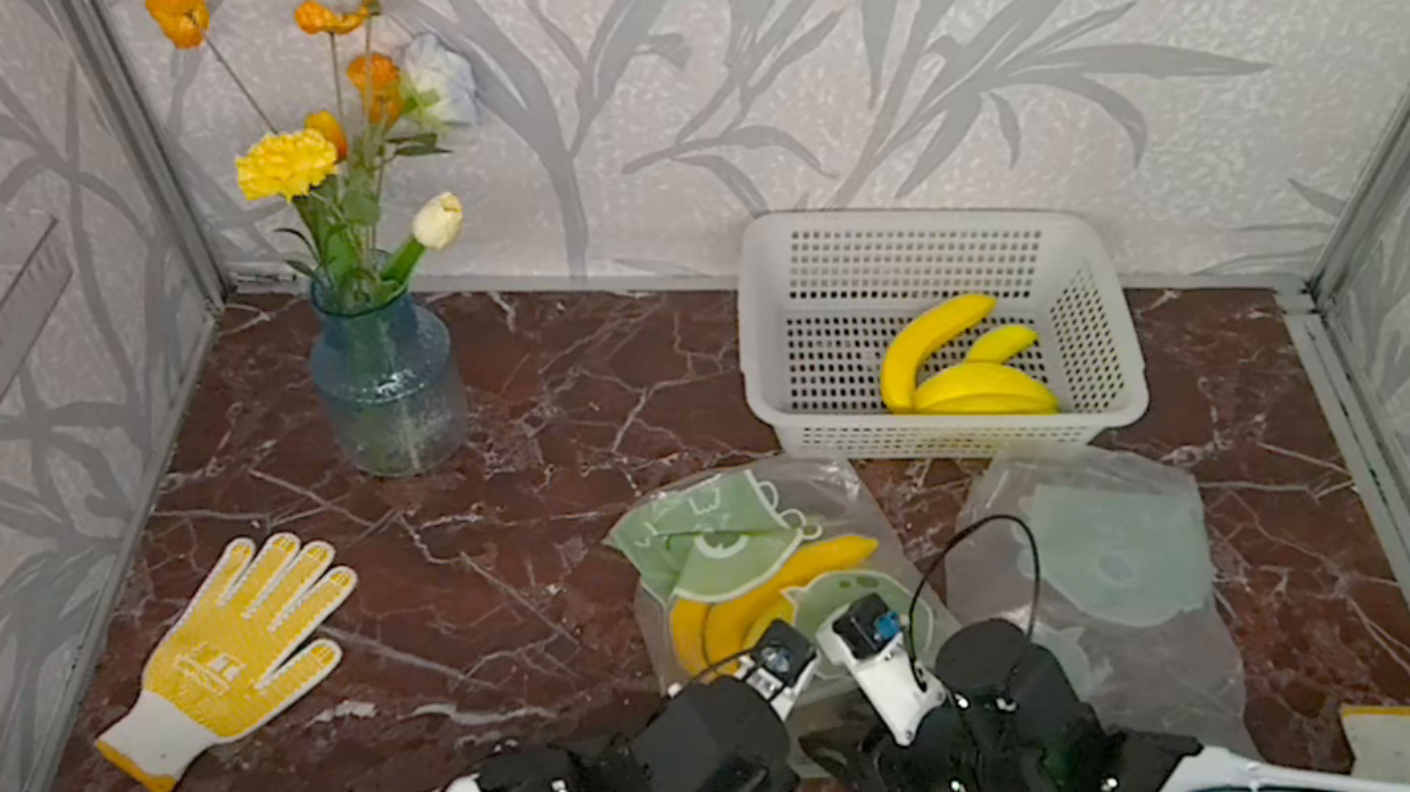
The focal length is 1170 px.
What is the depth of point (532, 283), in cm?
128.2
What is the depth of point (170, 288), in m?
1.203
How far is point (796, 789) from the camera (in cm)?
71.8
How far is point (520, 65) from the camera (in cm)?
107.2
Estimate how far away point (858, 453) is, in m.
1.058
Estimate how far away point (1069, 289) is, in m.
1.155
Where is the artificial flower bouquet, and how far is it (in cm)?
(356, 238), 97.4 cm
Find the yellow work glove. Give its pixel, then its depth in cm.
(243, 649), 95.9 cm
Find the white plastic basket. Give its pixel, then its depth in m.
(829, 291), 1.200 m
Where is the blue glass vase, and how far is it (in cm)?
(391, 386), 100.3 cm
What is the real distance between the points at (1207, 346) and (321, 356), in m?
0.860
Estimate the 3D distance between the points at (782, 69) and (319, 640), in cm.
64.9
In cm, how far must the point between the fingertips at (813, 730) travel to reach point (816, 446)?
26.7
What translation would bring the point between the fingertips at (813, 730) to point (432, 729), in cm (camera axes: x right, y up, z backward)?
-29.6, -2.0, -7.2
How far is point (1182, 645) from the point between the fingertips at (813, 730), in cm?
33.6
